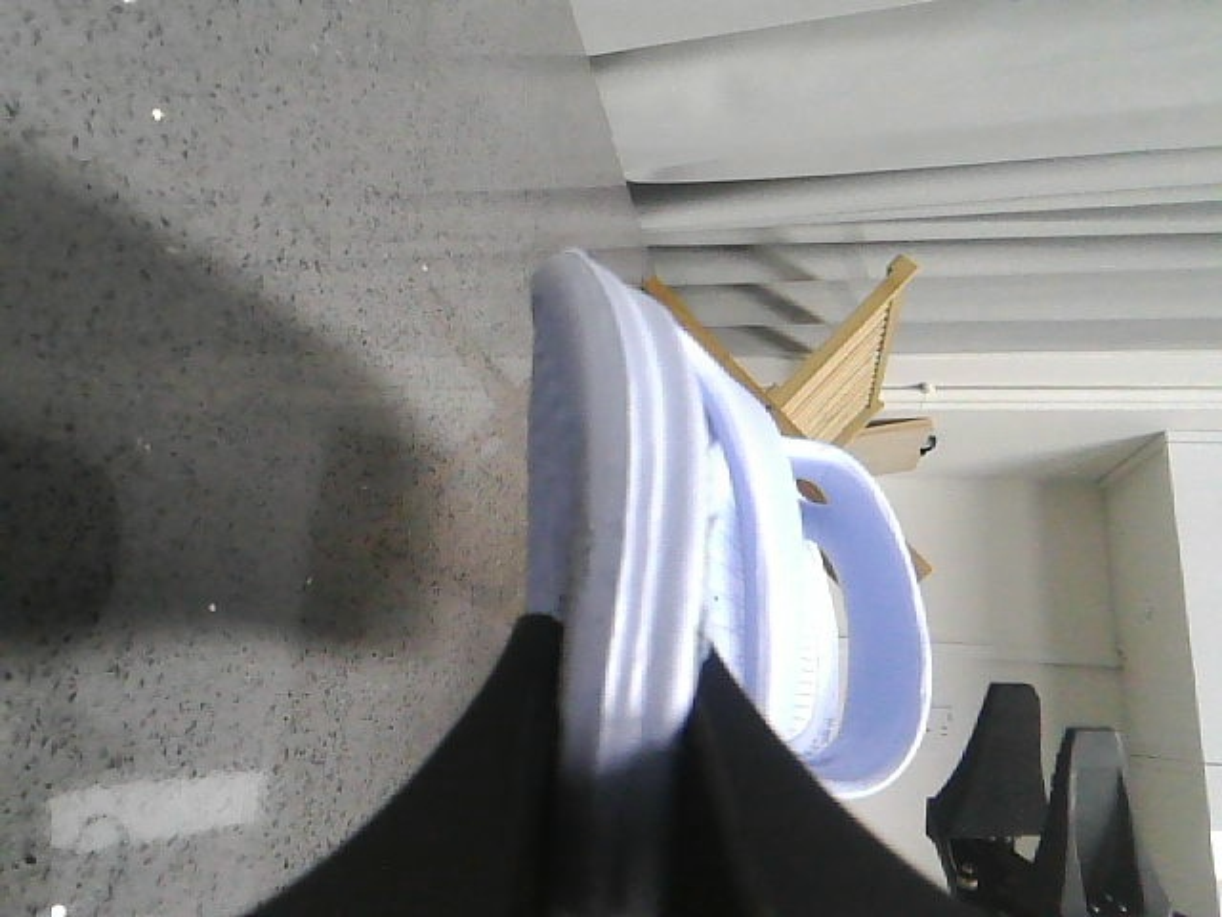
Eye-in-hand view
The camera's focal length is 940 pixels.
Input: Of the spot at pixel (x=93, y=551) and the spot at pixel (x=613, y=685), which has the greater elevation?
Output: Of the spot at pixel (x=93, y=551) and the spot at pixel (x=613, y=685), the spot at pixel (x=613, y=685) is higher.
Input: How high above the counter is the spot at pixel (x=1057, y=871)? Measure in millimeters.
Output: Relative to the counter, the height of the spot at pixel (x=1057, y=871) is 261 millimetres.
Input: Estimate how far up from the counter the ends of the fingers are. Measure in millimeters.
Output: To bring its tips level with the counter, the hand must descend 141 millimetres.
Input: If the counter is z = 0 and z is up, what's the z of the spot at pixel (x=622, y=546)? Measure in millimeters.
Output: Measured up from the counter, the spot at pixel (x=622, y=546) is at 146 millimetres.
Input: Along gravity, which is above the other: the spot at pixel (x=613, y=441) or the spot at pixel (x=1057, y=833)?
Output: Of the spot at pixel (x=613, y=441) and the spot at pixel (x=1057, y=833), the spot at pixel (x=1057, y=833) is higher.
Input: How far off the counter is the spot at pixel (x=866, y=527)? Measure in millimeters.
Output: The spot at pixel (x=866, y=527) is 180 millimetres above the counter.
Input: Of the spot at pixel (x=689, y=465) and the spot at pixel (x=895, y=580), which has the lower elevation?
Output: Of the spot at pixel (x=689, y=465) and the spot at pixel (x=895, y=580), the spot at pixel (x=689, y=465) is lower.
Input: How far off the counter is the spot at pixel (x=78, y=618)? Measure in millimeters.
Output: The spot at pixel (x=78, y=618) is 0 millimetres above the counter.
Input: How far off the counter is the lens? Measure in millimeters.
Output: The lens's height over the counter is 164 millimetres.
